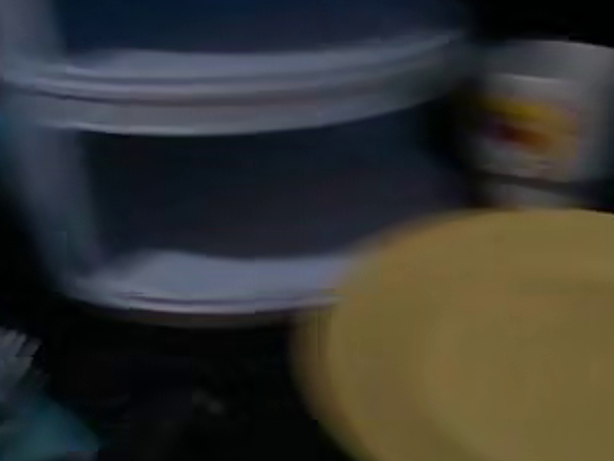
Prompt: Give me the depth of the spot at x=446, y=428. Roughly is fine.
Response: 28 centimeters

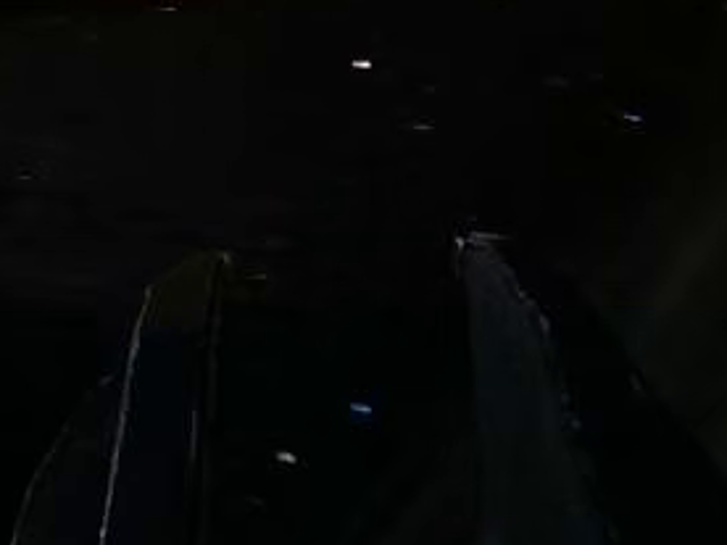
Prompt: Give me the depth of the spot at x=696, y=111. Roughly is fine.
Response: 30 centimeters

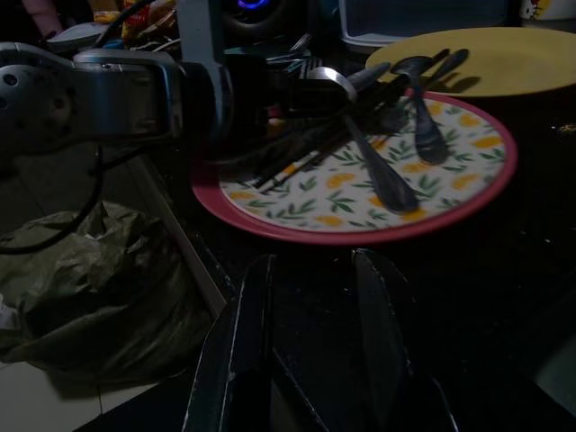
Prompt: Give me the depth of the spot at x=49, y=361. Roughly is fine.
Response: 90 centimeters

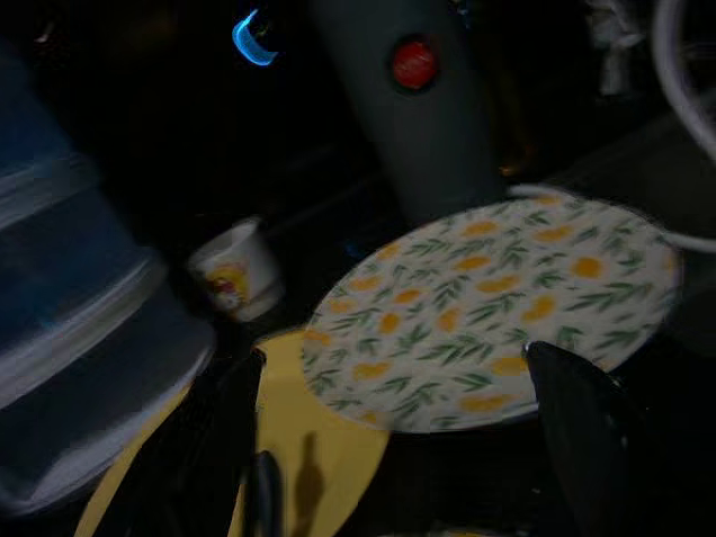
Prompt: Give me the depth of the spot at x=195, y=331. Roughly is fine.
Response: 44 centimeters

